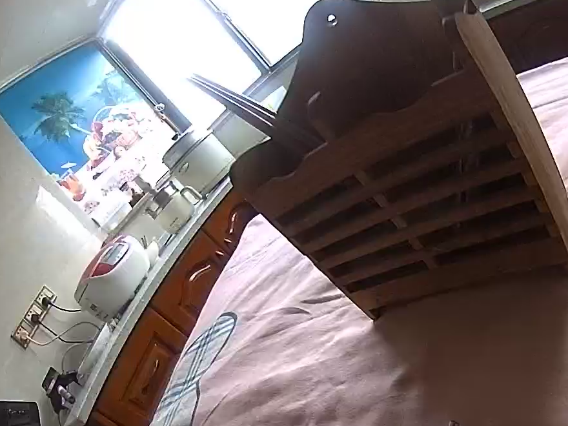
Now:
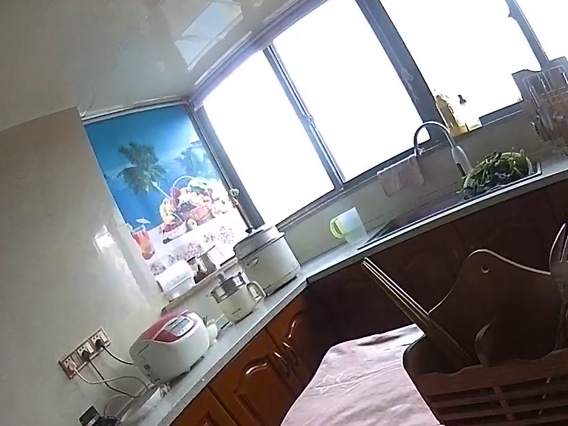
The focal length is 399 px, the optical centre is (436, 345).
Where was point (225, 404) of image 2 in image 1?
[172, 319]
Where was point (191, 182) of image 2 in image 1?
[112, 112]
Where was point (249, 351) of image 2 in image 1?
[188, 257]
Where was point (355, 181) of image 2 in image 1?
[282, 62]
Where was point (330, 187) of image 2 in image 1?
[257, 75]
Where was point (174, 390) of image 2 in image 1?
[121, 321]
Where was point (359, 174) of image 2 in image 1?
[285, 55]
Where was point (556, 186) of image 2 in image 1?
[496, 20]
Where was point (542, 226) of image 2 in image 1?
hidden
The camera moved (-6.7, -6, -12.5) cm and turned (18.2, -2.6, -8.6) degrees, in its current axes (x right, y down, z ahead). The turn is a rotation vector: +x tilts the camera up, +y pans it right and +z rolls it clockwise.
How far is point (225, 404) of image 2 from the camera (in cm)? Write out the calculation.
Match in image 1: (172, 319)
Lens distortion: too large to triangulate
Depth by eye ≈ 116.8 cm
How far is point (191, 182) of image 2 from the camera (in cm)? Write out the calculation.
Match in image 1: (112, 112)
Lens distortion: too large to triangulate
Depth by eye ≈ 194.0 cm
